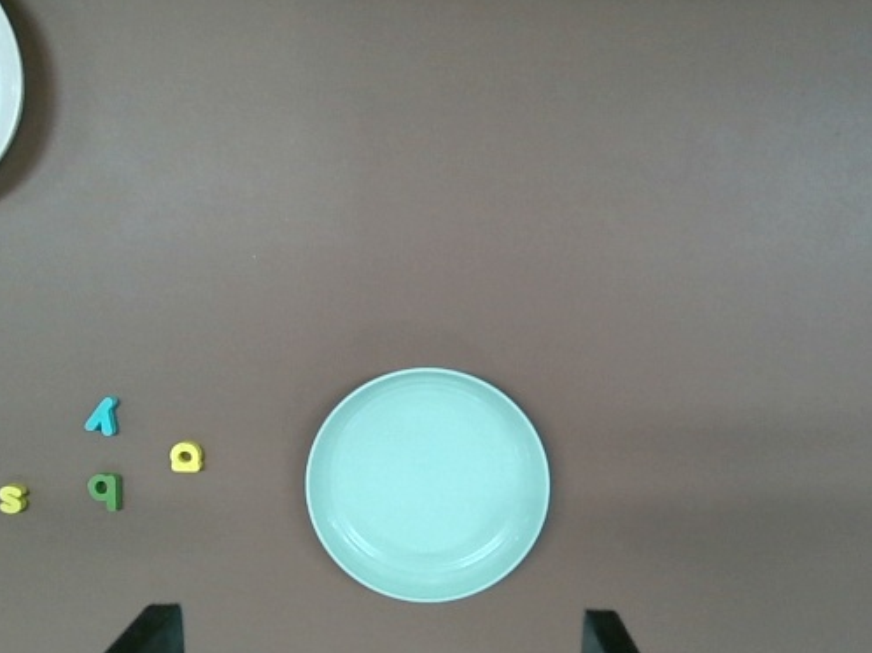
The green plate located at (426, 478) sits 409 millimeters from the gripper's fingertips.
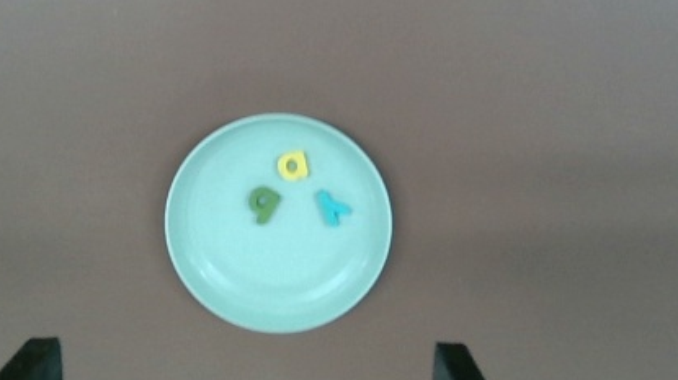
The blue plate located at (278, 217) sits 411 millimeters from the gripper's fingertips.
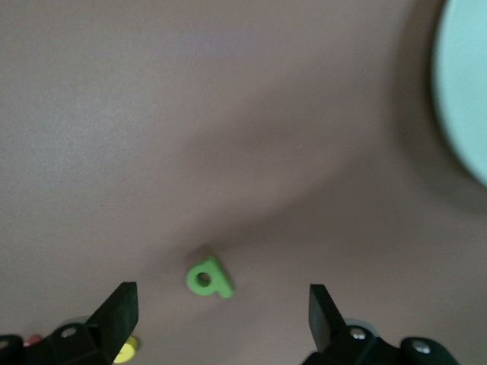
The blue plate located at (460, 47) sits 208 millimeters from the gripper's fingertips.
